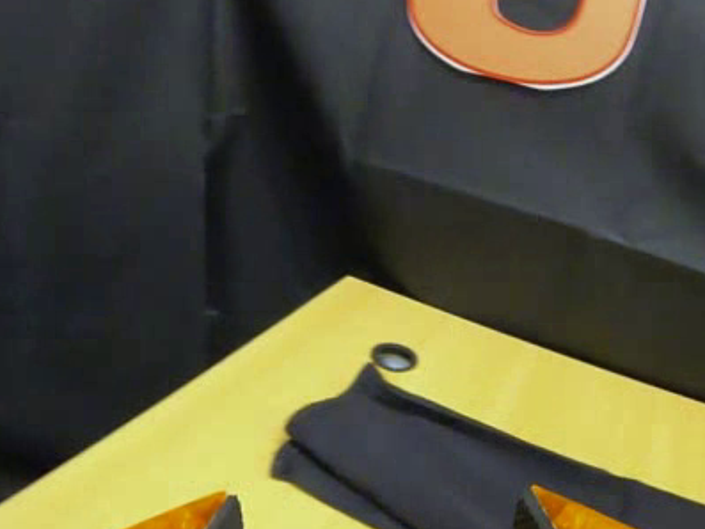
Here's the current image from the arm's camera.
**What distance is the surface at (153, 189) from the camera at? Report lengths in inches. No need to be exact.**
About 31 in

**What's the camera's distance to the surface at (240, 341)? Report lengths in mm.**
About 929 mm

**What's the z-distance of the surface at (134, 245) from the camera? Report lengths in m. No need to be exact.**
About 0.81 m

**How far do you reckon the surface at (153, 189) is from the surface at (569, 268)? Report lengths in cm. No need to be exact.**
About 58 cm

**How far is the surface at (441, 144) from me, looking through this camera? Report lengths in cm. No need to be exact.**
About 64 cm

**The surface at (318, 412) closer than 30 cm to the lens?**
No

